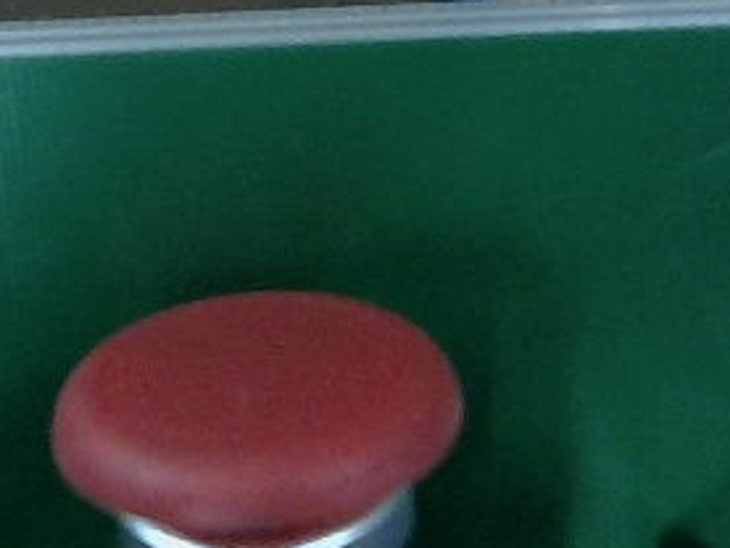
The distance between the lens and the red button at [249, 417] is 0.12 m.
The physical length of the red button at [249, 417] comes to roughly 0.04 m.
